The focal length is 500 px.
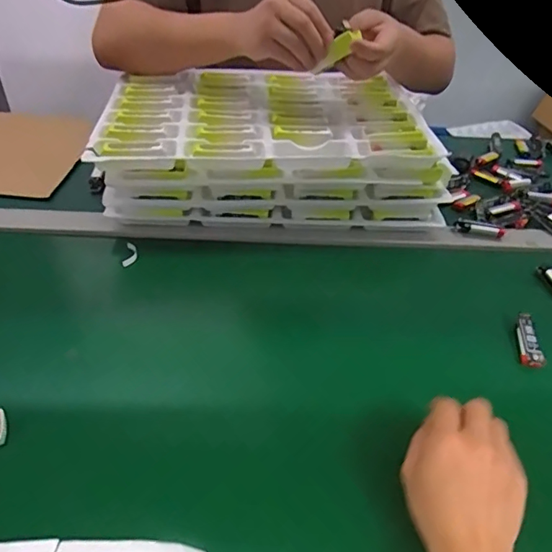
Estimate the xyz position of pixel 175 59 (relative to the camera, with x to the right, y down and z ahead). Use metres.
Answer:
(-0.156, -0.337, 0.773)

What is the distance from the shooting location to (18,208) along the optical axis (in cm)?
69.1

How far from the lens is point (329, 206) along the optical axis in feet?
2.193

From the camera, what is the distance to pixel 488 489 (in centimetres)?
35.8

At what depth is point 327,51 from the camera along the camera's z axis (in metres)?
0.634

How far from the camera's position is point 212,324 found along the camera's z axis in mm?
766

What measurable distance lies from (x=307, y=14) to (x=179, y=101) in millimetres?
232

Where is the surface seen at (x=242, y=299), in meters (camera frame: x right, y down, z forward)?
(-0.050, 0.036, 0.753)

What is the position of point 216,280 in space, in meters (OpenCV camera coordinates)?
(-0.089, 0.007, 0.739)

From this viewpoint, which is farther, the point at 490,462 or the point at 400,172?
the point at 400,172

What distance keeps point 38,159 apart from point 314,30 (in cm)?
70.6

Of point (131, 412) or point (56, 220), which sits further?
point (131, 412)

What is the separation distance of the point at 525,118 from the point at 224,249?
1912 mm

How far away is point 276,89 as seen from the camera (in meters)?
0.772

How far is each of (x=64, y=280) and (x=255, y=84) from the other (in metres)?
0.414

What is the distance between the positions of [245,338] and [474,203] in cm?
39.5

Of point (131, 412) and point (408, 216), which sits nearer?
point (408, 216)

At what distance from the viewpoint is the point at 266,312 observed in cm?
75.4

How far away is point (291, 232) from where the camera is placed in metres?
0.689

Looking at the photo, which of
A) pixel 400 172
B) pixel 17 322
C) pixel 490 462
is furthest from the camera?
pixel 17 322

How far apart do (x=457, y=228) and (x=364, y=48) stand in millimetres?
266

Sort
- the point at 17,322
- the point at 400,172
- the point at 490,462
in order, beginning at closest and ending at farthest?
the point at 490,462
the point at 400,172
the point at 17,322

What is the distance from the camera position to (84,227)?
2.189ft
